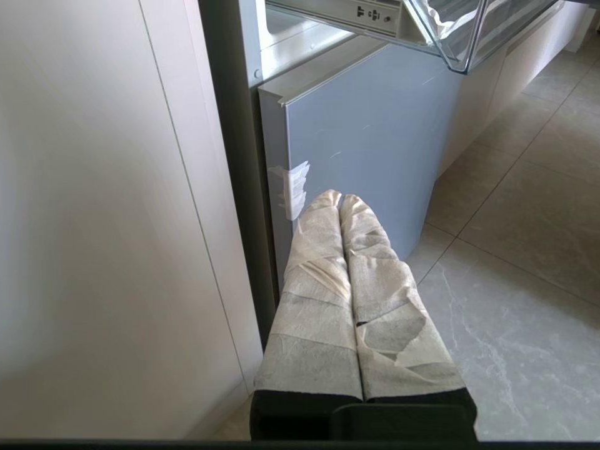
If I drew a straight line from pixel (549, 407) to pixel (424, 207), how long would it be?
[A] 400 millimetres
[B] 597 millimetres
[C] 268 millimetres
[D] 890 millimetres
[B]
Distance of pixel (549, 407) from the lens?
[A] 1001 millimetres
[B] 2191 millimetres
[A]
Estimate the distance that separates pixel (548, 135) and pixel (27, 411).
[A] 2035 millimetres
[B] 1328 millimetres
[A]
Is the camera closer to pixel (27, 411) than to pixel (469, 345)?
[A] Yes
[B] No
[A]
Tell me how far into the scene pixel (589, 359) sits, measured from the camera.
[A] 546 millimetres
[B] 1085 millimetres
[B]
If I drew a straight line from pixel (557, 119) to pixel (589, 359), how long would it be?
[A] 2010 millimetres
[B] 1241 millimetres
[B]
